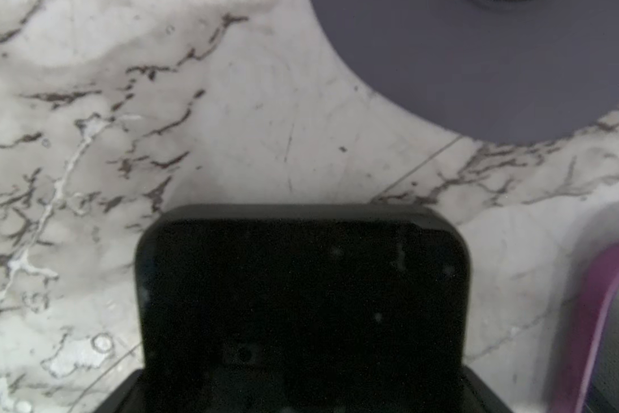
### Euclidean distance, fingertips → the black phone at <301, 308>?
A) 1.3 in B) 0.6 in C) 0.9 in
A

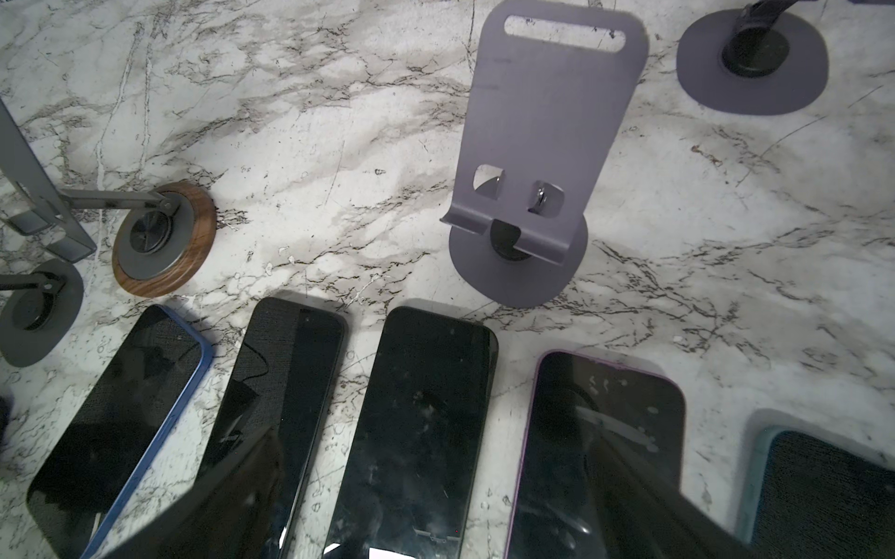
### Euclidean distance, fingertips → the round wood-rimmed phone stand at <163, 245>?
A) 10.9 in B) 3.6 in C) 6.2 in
A

